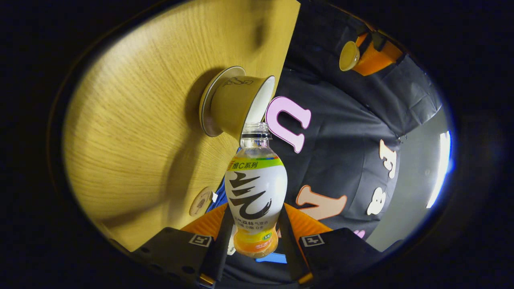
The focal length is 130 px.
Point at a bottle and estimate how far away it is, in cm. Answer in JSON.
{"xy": [255, 175], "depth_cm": 9.8}
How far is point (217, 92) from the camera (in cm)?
7.9
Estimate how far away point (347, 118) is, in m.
0.710
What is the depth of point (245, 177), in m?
0.098
